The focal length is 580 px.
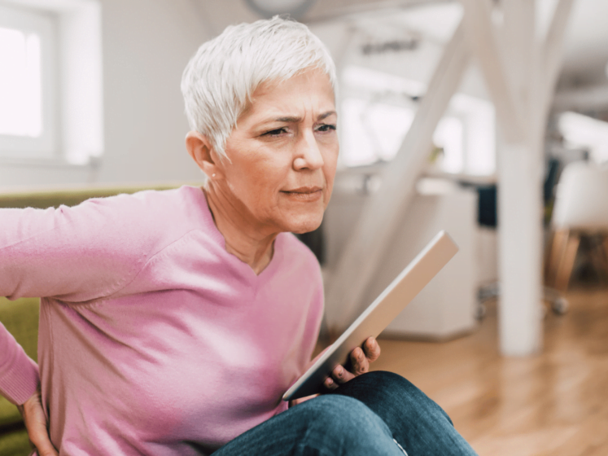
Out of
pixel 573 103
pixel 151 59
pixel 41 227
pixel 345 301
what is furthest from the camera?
pixel 573 103

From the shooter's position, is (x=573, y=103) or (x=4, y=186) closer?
(x=4, y=186)

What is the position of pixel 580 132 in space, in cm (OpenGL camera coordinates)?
(430, 149, -902)

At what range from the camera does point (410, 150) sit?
9.14 ft

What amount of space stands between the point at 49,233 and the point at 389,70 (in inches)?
218

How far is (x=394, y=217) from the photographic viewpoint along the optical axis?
2.83m

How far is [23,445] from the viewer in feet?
3.36

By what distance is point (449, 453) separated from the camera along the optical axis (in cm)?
76

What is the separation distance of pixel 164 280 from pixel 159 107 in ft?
10.4

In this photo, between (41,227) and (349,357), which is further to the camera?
(349,357)

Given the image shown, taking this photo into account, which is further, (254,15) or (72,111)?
(254,15)

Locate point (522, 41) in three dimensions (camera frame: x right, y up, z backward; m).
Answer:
(0.97, 0.83, -2.57)

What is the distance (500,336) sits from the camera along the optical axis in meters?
2.92

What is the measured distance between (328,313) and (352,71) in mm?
3108

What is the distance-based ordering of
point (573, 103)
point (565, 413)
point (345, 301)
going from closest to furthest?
point (565, 413)
point (345, 301)
point (573, 103)

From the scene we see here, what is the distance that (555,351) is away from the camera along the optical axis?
2.76 metres

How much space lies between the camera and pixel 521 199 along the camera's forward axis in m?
2.63

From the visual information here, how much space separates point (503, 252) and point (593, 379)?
2.16ft

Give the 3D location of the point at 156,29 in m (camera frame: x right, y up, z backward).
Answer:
(-0.93, 1.26, -3.69)

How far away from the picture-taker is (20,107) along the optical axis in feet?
10.4

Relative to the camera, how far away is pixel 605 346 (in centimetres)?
285

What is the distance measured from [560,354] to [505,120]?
112 centimetres

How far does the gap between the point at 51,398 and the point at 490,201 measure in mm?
3499
